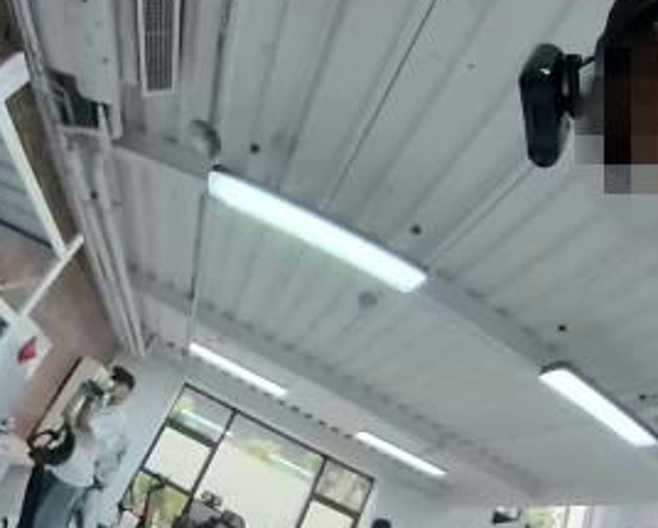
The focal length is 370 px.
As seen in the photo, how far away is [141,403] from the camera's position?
447.0cm

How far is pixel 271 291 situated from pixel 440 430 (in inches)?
105.05

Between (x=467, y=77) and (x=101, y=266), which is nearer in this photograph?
(x=467, y=77)

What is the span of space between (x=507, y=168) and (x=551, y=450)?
10.957ft

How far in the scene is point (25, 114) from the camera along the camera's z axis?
170.3cm

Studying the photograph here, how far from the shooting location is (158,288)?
375.0 centimetres

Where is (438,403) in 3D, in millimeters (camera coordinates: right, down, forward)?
(1189, 1397, 3799)

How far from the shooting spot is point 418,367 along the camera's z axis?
11.165 feet

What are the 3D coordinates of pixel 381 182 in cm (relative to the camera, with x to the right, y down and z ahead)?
(29.2, -44.3, 215.1)

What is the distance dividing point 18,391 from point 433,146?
8.653 ft

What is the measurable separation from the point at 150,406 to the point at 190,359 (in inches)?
35.75

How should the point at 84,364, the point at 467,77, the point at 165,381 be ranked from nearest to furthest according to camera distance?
1. the point at 467,77
2. the point at 84,364
3. the point at 165,381

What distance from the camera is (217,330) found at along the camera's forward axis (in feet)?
12.435

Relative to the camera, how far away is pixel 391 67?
5.485 ft

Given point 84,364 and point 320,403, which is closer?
point 84,364

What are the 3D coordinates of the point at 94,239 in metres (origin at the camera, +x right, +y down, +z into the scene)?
(-1.866, -0.280, 2.663)

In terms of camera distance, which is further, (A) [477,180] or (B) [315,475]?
(B) [315,475]

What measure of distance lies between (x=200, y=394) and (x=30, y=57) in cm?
467.0

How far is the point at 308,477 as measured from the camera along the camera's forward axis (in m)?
4.932

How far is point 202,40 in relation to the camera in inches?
68.82

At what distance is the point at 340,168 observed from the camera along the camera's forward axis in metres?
2.152

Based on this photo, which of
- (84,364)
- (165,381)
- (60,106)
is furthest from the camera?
(165,381)

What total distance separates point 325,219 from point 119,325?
3531mm
